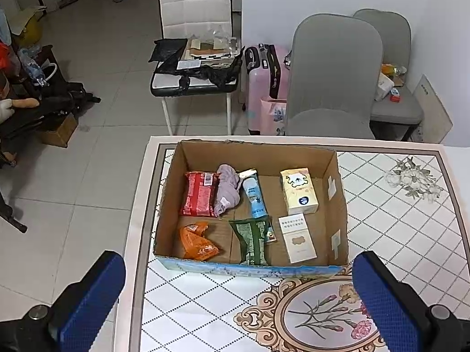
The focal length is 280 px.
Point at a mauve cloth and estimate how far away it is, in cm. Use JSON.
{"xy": [227, 188], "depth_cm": 57.3}
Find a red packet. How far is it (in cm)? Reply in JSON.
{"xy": [200, 195], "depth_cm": 57.4}
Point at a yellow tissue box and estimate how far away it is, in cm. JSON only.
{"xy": [299, 190], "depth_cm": 56.4}
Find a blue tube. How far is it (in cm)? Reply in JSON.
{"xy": [254, 194], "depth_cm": 58.8}
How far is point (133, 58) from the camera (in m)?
2.145
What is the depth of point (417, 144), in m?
0.703
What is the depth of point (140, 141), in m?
1.631
